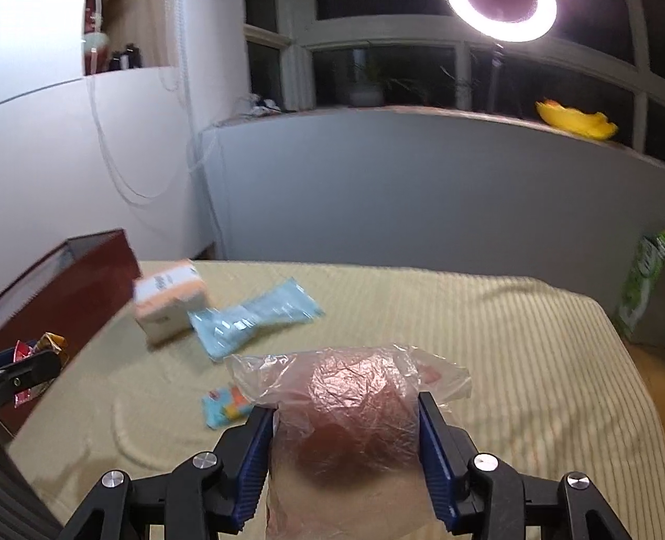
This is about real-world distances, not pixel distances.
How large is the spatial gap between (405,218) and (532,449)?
593mm

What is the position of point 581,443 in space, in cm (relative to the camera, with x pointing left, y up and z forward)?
(-18.7, -12.2, 16.2)

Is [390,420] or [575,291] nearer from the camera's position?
[390,420]

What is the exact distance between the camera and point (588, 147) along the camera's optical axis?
0.493 meters

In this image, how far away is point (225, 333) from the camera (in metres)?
0.302

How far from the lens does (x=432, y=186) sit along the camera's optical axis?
65.9 centimetres

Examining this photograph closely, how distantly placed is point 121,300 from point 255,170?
0.480m

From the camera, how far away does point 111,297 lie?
1.233 ft

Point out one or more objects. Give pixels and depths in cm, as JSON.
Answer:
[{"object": "striped tablecloth", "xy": [526, 329], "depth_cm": 28.4}]

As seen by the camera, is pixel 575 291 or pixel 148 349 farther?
pixel 575 291

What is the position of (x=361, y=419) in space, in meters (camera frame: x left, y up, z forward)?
(-0.009, -0.046, 0.092)

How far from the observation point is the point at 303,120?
0.672 m

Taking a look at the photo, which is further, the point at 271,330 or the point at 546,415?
the point at 271,330

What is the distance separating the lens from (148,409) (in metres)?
0.234

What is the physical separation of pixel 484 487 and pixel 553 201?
2.342 ft

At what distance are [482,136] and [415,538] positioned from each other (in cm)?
66.9

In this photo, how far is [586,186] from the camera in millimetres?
531

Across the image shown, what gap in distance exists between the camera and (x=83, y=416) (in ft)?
0.738
